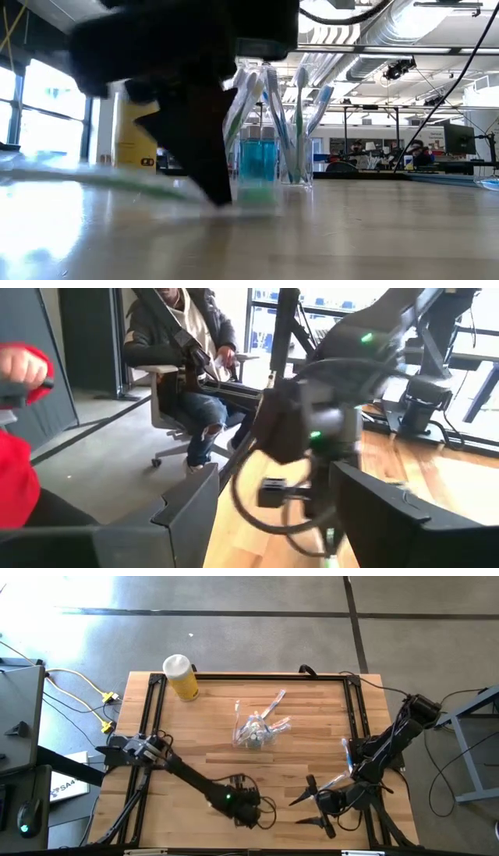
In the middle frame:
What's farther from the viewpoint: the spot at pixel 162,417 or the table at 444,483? the spot at pixel 162,417
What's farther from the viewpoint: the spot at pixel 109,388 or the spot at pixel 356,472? the spot at pixel 109,388
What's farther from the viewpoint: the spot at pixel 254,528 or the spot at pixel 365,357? the spot at pixel 254,528
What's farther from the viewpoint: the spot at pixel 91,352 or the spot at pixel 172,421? the spot at pixel 91,352
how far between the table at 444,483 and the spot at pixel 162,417 127.3 cm
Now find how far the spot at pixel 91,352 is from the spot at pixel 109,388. 34.9 cm
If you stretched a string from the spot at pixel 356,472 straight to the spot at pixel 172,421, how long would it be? 133.3 cm
